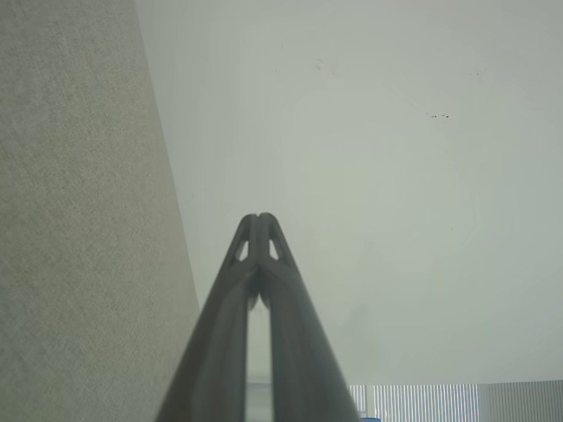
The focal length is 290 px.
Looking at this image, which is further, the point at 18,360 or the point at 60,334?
the point at 60,334

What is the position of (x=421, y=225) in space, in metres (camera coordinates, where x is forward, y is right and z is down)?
(0.656, 0.314, 0.033)

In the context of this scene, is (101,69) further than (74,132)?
Yes

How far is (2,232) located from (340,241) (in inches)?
24.33

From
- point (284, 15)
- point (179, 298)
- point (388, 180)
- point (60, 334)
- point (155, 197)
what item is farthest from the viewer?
point (388, 180)

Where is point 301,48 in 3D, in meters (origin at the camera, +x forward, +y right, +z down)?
(0.495, 0.036, -0.286)

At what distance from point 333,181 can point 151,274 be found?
41.9cm

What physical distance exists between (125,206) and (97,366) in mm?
129

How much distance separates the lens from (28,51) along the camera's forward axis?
0.14 m

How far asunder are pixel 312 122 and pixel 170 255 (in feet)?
1.19

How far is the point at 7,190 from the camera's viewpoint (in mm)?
137

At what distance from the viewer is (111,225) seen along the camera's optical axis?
0.23 metres

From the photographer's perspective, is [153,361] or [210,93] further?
[210,93]

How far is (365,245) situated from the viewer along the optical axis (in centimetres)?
68.6

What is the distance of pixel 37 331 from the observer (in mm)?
161

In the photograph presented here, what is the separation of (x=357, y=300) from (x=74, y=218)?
710 millimetres

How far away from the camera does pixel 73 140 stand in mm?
179

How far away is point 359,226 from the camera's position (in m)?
0.66

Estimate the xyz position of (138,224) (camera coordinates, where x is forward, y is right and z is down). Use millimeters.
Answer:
(270, -137, 13)

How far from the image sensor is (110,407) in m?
0.24

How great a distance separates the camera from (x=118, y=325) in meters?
0.24

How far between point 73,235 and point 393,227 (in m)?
0.62

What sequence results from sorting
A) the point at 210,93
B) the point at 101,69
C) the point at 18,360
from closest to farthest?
1. the point at 18,360
2. the point at 101,69
3. the point at 210,93
